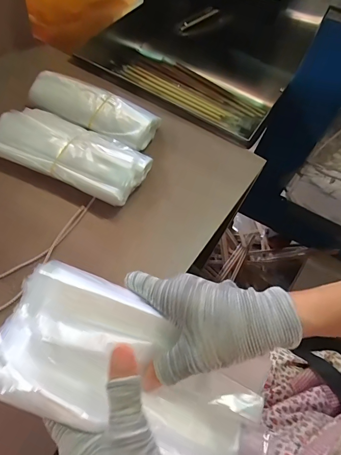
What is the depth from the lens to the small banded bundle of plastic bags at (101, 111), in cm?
51.3
